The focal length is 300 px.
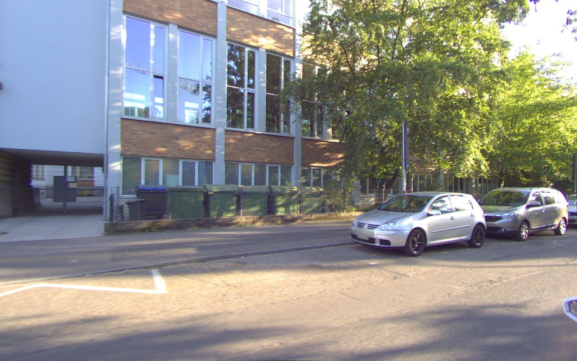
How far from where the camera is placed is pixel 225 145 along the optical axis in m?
15.1

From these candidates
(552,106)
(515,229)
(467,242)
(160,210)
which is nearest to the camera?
(467,242)

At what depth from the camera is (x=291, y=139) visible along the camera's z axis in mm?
17121

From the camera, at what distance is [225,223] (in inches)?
426

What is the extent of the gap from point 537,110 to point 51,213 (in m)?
30.8

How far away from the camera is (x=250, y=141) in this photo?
51.8ft

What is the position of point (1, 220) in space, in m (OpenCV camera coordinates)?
(-11.26, 1.39, 11.50)

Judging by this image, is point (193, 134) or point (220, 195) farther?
point (193, 134)

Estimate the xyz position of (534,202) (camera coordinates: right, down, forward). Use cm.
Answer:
(793, 61, 963)

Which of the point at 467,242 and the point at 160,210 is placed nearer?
the point at 467,242

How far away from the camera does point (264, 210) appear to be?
39.1 feet

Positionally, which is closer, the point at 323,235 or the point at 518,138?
the point at 323,235

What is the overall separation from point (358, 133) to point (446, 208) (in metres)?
5.83

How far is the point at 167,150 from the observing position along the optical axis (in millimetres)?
13677

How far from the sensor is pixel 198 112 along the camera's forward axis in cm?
1456

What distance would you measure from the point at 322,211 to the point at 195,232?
5876 millimetres

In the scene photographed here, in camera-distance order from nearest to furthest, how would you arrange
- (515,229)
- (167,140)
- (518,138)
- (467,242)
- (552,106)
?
(467,242) < (515,229) < (167,140) < (552,106) < (518,138)

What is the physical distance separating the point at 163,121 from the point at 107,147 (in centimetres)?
254

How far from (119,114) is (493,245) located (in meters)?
14.4

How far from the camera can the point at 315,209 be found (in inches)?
520

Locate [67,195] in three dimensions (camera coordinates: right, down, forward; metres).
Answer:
(-11.09, 0.63, 14.70)

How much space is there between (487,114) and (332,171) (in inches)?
343

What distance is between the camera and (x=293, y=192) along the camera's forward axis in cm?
1247
